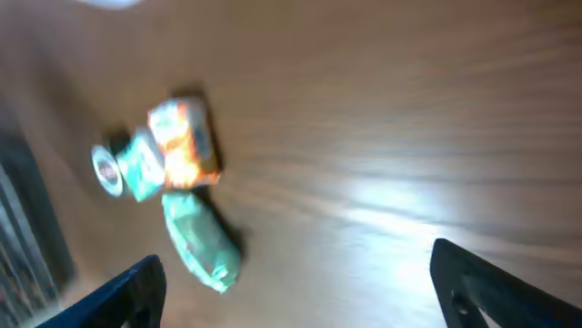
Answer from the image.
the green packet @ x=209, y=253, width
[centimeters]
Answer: 5 centimeters
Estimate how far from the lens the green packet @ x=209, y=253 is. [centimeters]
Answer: 30 centimeters
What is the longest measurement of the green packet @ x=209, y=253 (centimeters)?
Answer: 12 centimeters
